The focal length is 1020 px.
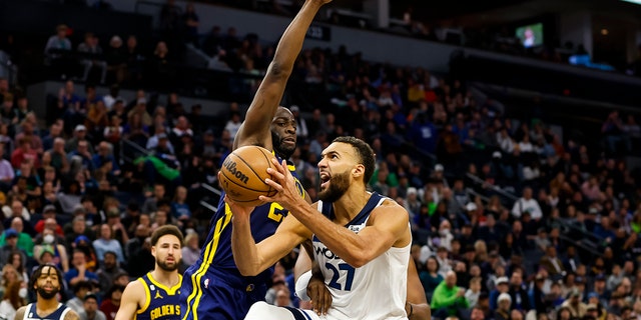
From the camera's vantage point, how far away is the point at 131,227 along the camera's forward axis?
14336 millimetres

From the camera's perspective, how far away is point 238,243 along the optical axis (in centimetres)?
556

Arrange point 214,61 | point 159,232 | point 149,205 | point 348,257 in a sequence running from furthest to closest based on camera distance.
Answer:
point 214,61
point 149,205
point 159,232
point 348,257

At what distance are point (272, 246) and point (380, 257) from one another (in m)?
0.63

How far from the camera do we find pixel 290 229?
19.7ft

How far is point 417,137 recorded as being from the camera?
77.1 feet

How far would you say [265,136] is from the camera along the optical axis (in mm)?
6477

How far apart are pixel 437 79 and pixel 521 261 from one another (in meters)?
9.76

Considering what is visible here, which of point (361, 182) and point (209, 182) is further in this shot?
point (209, 182)

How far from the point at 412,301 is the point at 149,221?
27.0 ft

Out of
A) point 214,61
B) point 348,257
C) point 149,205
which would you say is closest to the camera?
point 348,257

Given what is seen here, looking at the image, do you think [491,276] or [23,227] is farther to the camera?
[491,276]

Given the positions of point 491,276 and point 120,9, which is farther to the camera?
point 120,9

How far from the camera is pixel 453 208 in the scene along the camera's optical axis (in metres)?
20.3

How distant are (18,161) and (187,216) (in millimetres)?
2660

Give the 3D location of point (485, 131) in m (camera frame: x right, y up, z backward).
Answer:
(4.21, 0.73, -26.00)

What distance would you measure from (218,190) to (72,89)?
3.42m

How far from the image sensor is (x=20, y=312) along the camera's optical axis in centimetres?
888

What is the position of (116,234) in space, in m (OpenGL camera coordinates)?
(-2.79, -1.02, -13.91)

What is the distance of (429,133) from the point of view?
2355 centimetres

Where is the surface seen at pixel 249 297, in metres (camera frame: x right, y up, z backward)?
(-0.44, -0.87, -6.39)

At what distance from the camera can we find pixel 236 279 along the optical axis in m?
6.31

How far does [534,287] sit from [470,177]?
583cm
